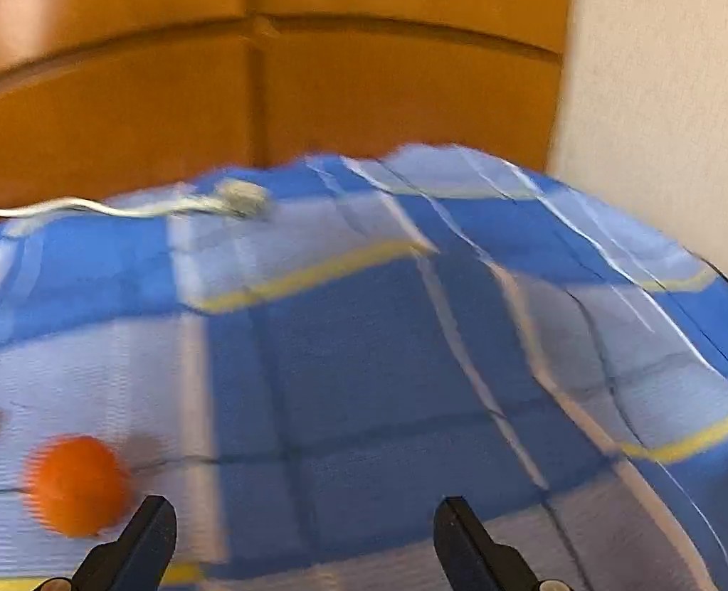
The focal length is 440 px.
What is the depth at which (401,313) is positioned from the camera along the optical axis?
0.234m

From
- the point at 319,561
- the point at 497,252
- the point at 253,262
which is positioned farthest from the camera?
the point at 497,252

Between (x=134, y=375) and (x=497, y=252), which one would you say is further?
(x=497, y=252)

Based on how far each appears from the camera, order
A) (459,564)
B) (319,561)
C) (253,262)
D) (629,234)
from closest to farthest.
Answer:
(459,564) → (319,561) → (253,262) → (629,234)

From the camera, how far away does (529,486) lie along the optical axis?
0.159 metres

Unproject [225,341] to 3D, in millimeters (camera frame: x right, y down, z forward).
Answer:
(-71, 23, 218)

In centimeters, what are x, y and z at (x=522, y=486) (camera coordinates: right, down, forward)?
(6.8, 7.4, 15.9)

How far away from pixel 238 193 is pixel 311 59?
18.7 cm

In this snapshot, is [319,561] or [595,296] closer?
[319,561]

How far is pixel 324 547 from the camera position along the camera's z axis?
132 mm

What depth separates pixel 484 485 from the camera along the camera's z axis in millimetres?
159

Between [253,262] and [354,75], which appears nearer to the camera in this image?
[253,262]

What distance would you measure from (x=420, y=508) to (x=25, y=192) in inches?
18.49

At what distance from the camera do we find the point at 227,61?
37.3 cm

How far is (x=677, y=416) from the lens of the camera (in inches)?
7.47

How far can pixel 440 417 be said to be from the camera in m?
0.188

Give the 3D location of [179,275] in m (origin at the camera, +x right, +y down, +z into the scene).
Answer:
(-0.113, -0.015, 0.255)

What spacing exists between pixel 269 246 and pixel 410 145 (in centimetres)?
29.8

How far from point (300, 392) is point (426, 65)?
1.337 feet

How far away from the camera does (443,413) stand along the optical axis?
19.0 cm

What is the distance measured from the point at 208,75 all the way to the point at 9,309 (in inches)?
11.09

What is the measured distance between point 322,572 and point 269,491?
38mm

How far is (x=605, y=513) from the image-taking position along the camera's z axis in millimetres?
145
